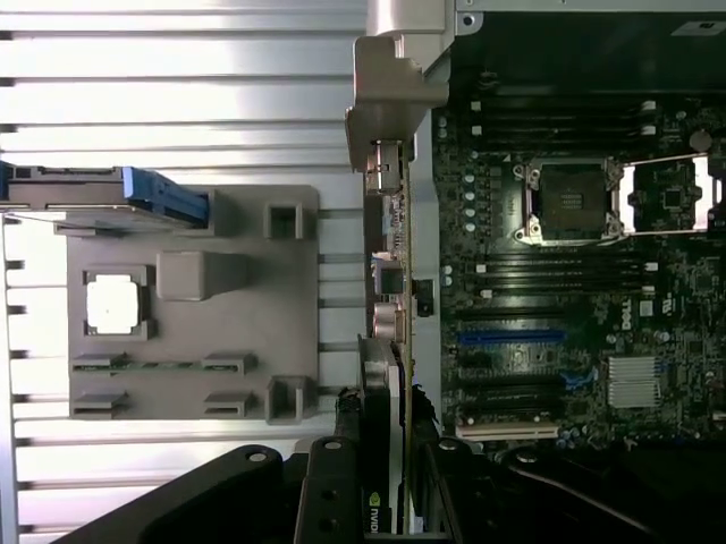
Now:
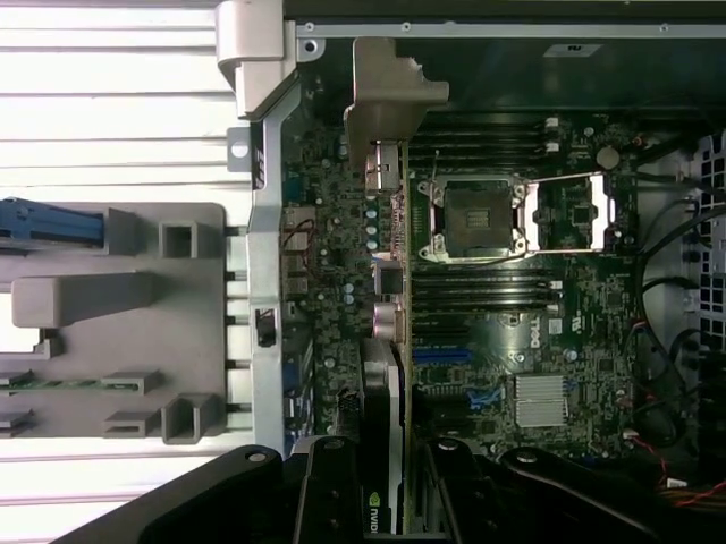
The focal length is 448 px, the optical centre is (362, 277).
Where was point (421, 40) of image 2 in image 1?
[569, 14]
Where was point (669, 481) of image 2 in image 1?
out of view
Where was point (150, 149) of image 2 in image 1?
[244, 131]
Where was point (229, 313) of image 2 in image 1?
[321, 296]
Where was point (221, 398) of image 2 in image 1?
[314, 380]
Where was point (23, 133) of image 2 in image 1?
[117, 116]
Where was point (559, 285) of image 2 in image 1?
[655, 266]
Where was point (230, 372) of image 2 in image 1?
[322, 355]
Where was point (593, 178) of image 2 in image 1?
[697, 159]
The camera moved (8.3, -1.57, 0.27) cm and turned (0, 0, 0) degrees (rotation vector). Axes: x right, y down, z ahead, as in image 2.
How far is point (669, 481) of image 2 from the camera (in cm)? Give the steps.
In image 1: out of view, so can't triangulate
Estimated depth ≈ 35.4 cm
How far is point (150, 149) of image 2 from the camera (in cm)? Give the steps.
In image 1: (244, 131)
Lens distortion: small
Without the rotation = (244, 131) rotated by (0, 0, 0) degrees = (244, 131)
Disparity in x = 244 - 150 = 94 px
Pixels from centre = 244 - 362 = -118 px
Depth = (focal length * move right - pixels from centre * move ahead) / disparity = (448 * 8.3 - (-118) * 0.27) / 94 = (3718.4 - (-31.86)) / 94 = 3750.26 / 94 = 39.9 cm
